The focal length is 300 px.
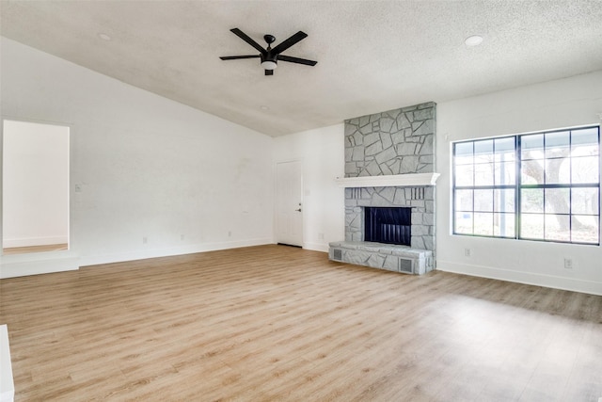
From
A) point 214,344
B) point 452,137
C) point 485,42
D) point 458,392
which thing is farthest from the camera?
point 452,137

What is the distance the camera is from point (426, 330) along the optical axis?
9.29 ft

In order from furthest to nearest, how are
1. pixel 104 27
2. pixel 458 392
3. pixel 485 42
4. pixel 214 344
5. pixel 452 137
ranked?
pixel 452 137 > pixel 104 27 > pixel 485 42 > pixel 214 344 > pixel 458 392

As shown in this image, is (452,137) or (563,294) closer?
(563,294)

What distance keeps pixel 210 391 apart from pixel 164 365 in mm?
526

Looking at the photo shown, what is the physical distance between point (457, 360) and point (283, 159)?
6.50 metres

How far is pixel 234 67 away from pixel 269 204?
4.29m

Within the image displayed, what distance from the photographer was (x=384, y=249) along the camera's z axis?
534 centimetres

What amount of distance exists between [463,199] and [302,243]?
3845 mm

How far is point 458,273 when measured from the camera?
5023 mm

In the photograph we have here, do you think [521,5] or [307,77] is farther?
[307,77]

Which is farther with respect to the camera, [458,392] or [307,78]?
[307,78]

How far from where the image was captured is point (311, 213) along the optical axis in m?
7.41

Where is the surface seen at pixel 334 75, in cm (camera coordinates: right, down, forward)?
(51, -192, 465)

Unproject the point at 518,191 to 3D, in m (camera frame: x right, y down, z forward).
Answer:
(3.29, -0.14, 4.59)

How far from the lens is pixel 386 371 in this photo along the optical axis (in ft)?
7.08

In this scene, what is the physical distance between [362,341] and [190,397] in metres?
1.42

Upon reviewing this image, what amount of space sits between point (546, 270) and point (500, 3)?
139 inches

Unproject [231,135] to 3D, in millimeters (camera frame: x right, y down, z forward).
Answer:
(-1749, -1666, 7676)

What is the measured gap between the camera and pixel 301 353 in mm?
2412

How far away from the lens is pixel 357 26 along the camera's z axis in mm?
3463

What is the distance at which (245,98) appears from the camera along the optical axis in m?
6.01

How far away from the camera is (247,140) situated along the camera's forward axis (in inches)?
315
